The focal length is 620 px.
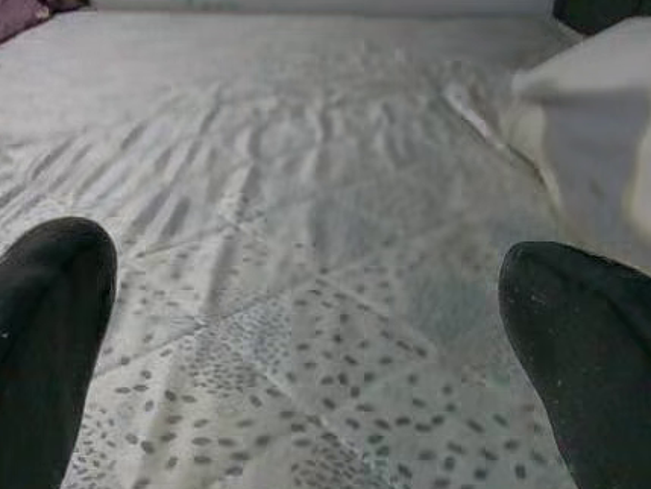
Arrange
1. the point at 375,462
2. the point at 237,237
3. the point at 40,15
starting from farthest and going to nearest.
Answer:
the point at 40,15 > the point at 237,237 > the point at 375,462

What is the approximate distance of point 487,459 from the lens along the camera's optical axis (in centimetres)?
31.8

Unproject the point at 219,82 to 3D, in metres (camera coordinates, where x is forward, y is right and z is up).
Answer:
(0.866, -0.153, 0.232)

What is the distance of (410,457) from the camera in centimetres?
31.4

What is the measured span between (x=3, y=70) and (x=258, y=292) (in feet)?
2.352

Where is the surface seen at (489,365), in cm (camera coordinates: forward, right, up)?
(38.0, 9.6, -7.2)

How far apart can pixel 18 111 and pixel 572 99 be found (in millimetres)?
629

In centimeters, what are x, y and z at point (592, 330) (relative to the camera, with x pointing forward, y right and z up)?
(8.1, 3.3, -1.1)

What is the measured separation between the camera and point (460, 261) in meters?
0.484

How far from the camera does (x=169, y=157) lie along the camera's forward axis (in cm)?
63.2

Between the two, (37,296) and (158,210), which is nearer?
(37,296)

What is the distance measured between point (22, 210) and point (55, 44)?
656 millimetres

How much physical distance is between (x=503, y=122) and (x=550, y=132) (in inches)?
8.06

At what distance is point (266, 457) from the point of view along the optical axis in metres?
0.307

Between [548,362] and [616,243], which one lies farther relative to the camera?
[616,243]

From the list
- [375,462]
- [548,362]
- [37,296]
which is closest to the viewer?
[37,296]

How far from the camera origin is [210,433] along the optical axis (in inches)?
12.47

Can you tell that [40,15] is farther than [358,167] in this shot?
Yes

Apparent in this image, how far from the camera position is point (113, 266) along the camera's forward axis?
0.101m

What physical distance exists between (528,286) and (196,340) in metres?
0.307

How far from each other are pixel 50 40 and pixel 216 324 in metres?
0.917

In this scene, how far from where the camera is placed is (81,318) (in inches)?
3.39

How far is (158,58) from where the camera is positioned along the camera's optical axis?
0.977m
